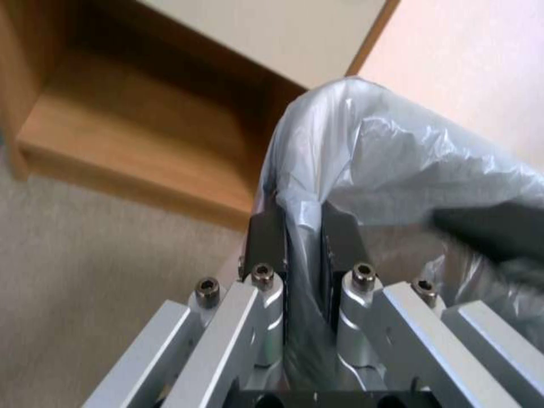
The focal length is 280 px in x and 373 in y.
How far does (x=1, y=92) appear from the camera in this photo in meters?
0.313

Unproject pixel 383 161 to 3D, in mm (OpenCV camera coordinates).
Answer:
(62, -17, 149)

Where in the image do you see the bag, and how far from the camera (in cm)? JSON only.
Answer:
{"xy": [397, 147], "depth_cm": 14.6}

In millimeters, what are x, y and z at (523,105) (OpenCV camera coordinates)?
(757, -218, 807)

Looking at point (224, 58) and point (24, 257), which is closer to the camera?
point (24, 257)

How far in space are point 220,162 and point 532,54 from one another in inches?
33.17

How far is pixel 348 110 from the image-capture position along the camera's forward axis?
134mm

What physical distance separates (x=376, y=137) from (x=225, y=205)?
355 mm

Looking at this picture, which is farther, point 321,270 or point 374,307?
point 321,270

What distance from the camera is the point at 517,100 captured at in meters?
0.793

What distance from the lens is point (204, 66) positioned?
0.611 meters

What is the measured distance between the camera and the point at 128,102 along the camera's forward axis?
1.540 feet

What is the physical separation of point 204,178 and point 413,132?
0.380m

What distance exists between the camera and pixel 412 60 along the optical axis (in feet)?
2.281

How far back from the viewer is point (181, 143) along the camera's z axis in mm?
485

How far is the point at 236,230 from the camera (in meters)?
0.534

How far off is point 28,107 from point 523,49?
105.6 centimetres

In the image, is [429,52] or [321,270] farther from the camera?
[429,52]
